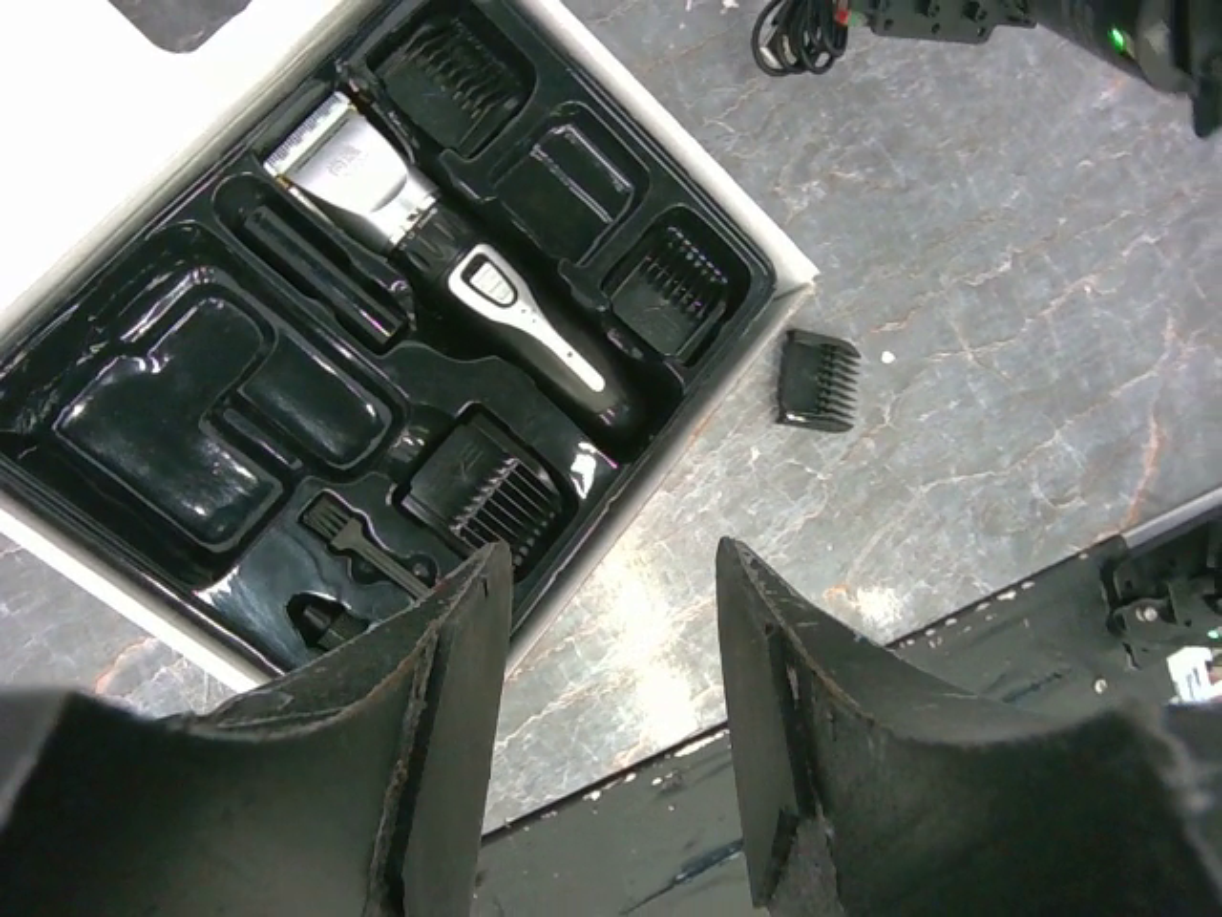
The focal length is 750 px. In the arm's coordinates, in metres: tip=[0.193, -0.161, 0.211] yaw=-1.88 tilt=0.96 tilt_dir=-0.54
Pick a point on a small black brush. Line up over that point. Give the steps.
Small black brush: pixel (821, 367)
Going straight down, the gripper lands at: (497, 527)
Offset right in the image ~ 0.173 m
Offset up in the image ~ 0.078 m
Image right, in the arm's axes = (cos(yaw), sin(yaw)) = (cos(-1.88), sin(-1.88)) = (-0.304, -0.953)
Image up, in the arm's axes = (-sin(yaw), cos(yaw)) = (0.953, -0.304)
Move = offset right * image right + offset up * image up = 0.173 * (-0.304, -0.953) + 0.078 * (0.953, -0.304) = (0.022, -0.189) m
Target = tip + move = (0.193, -0.161) + (0.022, -0.189) = (0.215, -0.350) m
Length of the move = sqrt(0.022**2 + (-0.189)**2) = 0.190 m
Lined up before moving (within 0.02 m)? 0.190 >= 0.02, so no
